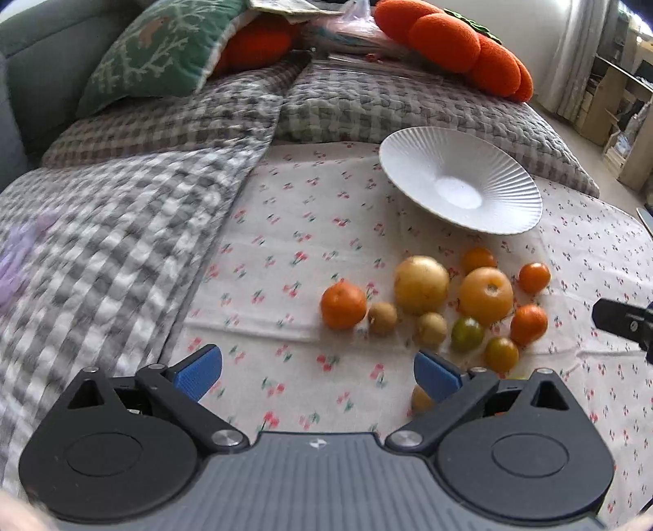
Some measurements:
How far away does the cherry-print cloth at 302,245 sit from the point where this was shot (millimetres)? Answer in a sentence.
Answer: Looking through the camera, the cherry-print cloth at 302,245 is about 304 millimetres away.
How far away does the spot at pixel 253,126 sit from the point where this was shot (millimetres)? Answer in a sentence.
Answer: Looking through the camera, the spot at pixel 253,126 is about 370 millimetres away.
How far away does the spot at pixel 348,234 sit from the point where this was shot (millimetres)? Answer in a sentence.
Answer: Looking through the camera, the spot at pixel 348,234 is about 312 millimetres away.
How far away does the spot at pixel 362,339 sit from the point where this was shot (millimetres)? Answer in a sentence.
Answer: Looking through the camera, the spot at pixel 362,339 is about 245 millimetres away.
